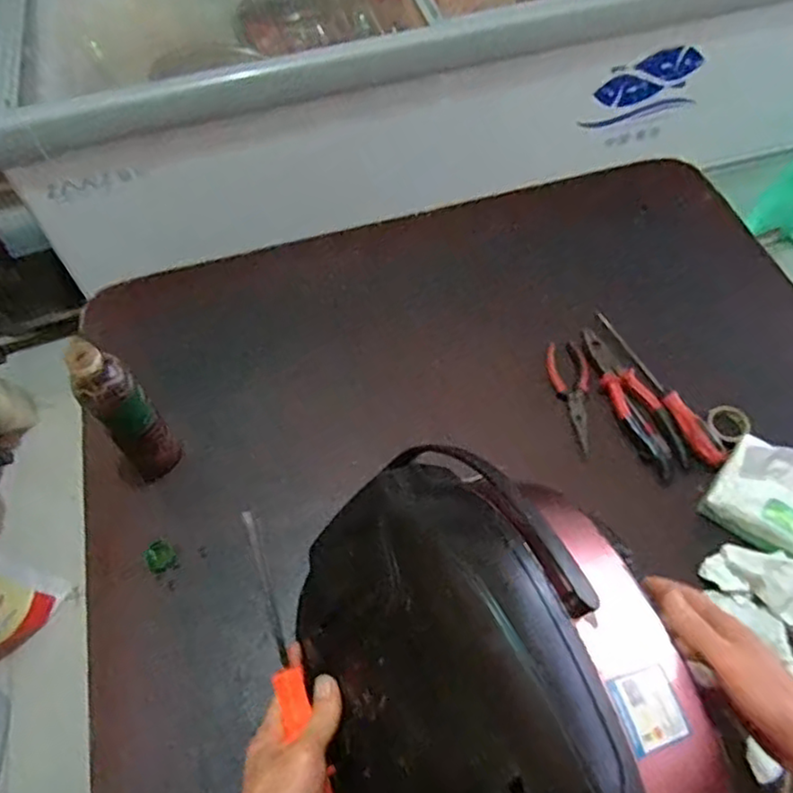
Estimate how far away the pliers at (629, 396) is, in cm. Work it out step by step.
Edge pixels: (582, 330), (674, 470)
Actual span across the line of sight ≈ 20.2 cm
Span in pixels = √((674 − 582)² + (470 − 330)²) = 168 px
Focal length ≈ 670 px
Depth = focal length × actual span ÷ span in pixels = 670 × 20.2 ÷ 168 = 80.6 cm
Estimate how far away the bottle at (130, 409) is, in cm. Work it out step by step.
Edge pixels: (69, 342), (173, 468)
Actual span across the line of sight ≈ 17.6 cm
Span in pixels = √((173 − 69)² + (468 − 342)²) = 163 px
Depth = focal length × actual span ÷ span in pixels = 670 × 17.6 ÷ 163 = 72.3 cm
